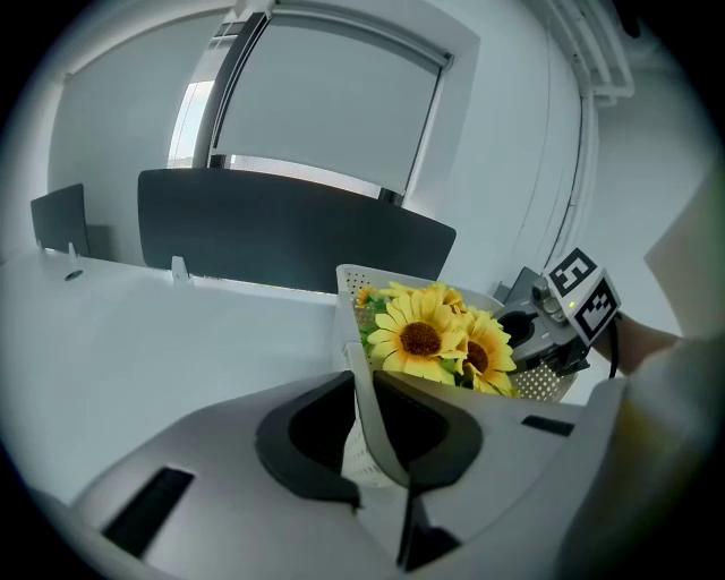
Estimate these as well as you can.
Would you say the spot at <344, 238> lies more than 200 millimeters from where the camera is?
Yes
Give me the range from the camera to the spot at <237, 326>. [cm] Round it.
I'd say 25 centimeters.
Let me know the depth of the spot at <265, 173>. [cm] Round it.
25 centimeters.
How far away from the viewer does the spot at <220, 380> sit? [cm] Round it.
Approximately 17 centimeters.
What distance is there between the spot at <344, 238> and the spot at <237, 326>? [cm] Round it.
Just about 27 centimeters.
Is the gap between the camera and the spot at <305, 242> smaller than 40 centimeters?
Yes
